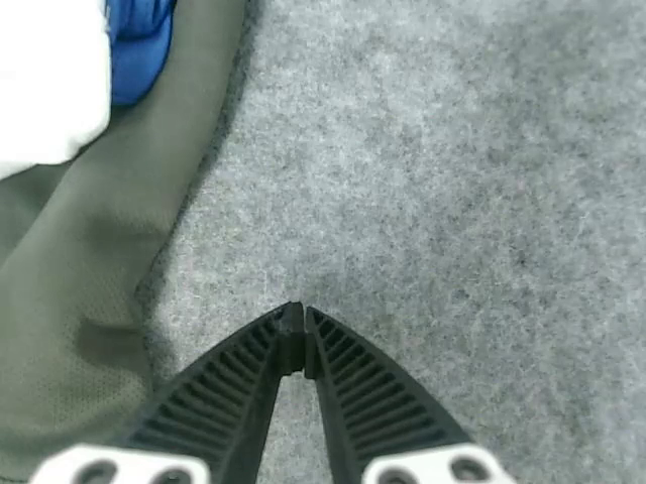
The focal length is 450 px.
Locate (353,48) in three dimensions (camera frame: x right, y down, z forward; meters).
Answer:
(0.006, -0.060, 0.142)

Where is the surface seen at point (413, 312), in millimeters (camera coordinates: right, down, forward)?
(24, 21, 134)

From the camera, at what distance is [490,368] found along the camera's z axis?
13.1cm

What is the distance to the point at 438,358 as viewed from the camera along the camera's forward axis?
0.132 meters

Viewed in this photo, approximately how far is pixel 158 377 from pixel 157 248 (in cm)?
3.8

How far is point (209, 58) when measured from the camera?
139mm

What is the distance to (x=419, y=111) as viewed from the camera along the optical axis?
139 mm

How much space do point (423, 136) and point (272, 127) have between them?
0.153 ft

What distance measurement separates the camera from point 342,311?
0.444 ft

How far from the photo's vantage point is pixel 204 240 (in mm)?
136

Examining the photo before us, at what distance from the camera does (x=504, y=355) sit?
132mm

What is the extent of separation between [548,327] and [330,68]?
0.332ft

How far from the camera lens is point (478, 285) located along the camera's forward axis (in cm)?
13.4

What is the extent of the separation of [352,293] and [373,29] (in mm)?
82

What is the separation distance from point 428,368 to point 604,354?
0.163ft

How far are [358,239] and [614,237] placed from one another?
74 mm

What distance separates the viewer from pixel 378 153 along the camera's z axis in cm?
13.9

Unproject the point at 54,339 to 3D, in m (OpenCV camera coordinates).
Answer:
(-0.077, 0.027, 0.126)
